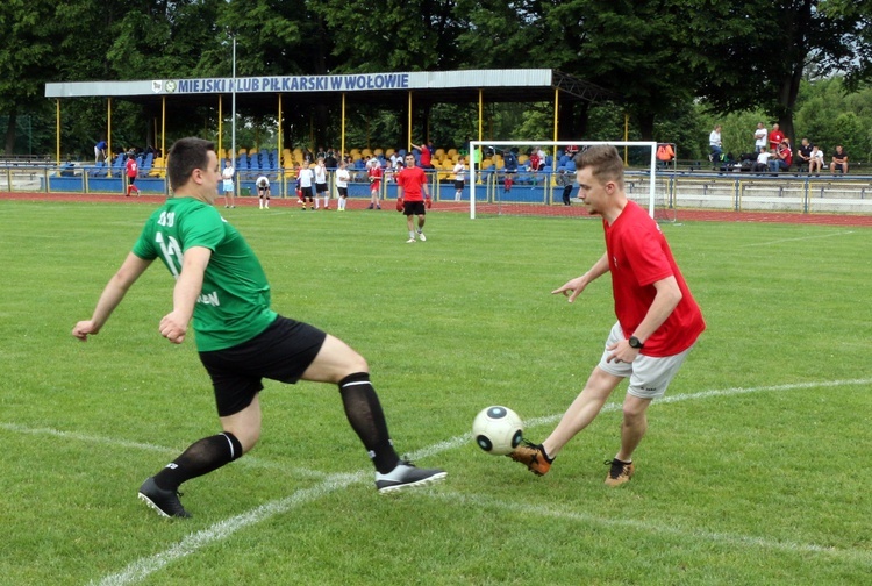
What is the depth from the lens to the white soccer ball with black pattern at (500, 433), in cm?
534.0
